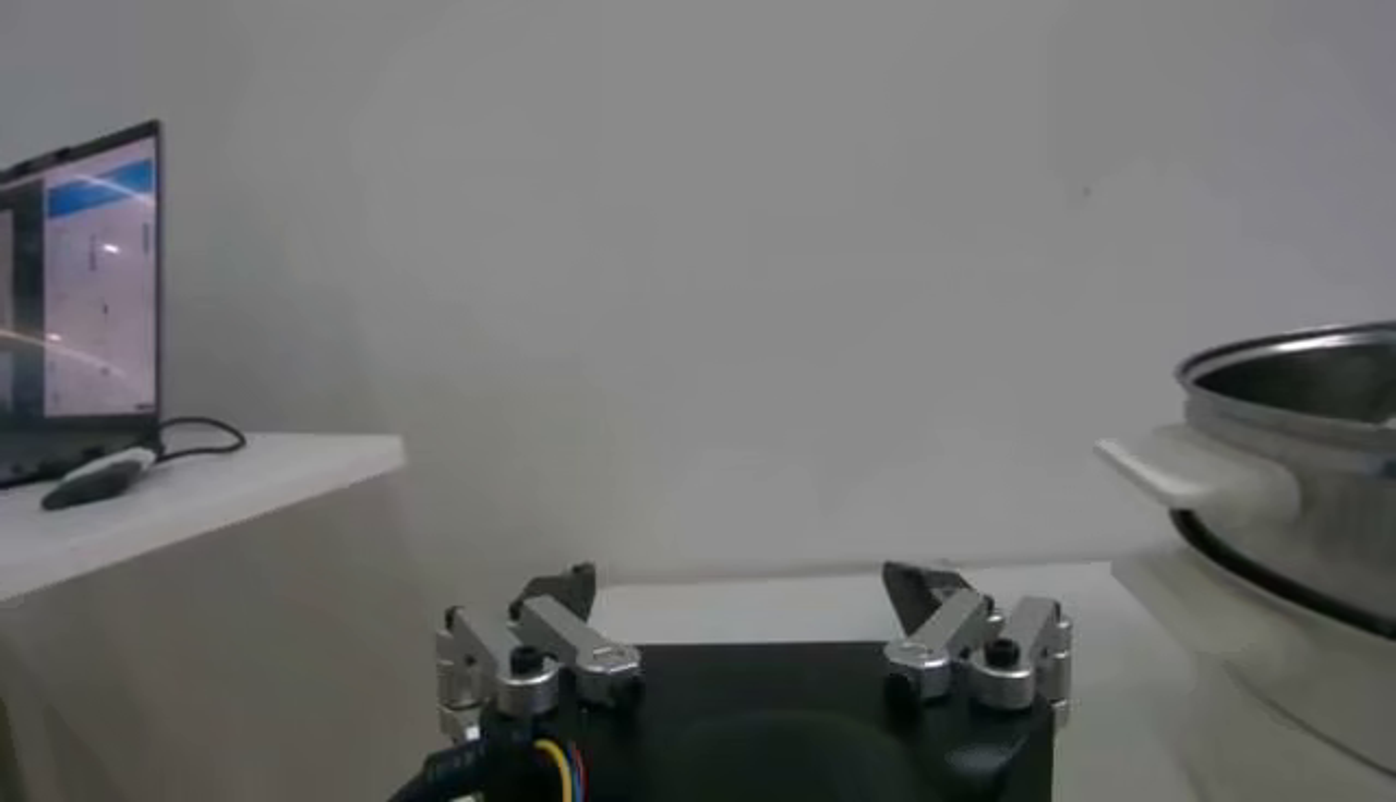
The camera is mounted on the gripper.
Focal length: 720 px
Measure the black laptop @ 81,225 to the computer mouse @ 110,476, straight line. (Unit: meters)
Measured point to point, the black laptop @ 81,225 and the computer mouse @ 110,476 are 0.344m apart.
